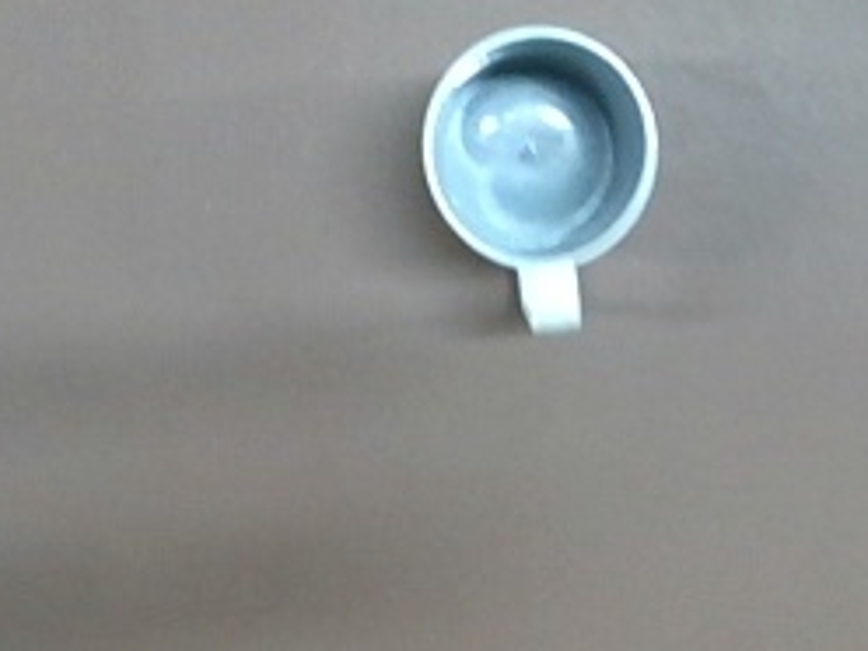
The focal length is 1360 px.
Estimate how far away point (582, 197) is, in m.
0.56
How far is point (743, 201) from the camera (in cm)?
57.3
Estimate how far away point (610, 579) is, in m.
0.60
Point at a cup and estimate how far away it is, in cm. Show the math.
Location: (540, 141)
Opposite edges: (463, 236), (642, 95)
Size in the image = √((642 − 463)² + (236 − 95)²) = 228 px
Real size ≈ 8.8 cm
Depth = focal length × real size ÷ size in the image = 1360 × 8.8 ÷ 228 = 52.5 cm
